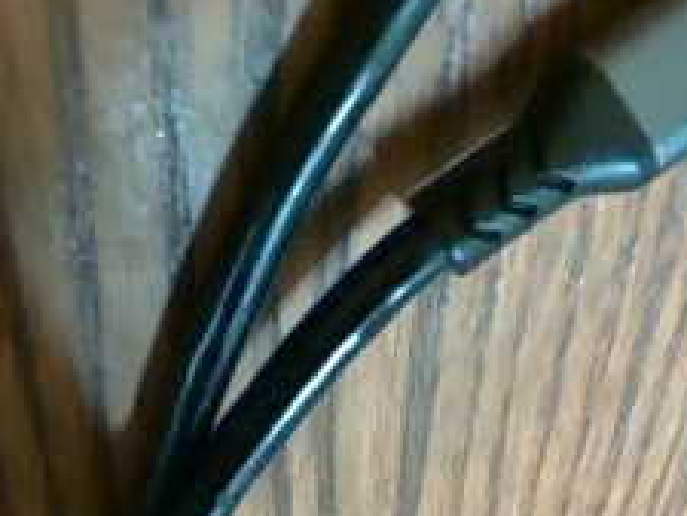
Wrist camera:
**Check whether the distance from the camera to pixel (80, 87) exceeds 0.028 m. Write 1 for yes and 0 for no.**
1

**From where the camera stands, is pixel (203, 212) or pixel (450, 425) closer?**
pixel (203, 212)

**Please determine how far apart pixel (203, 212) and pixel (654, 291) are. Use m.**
0.05 m

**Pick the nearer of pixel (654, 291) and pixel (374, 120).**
pixel (374, 120)

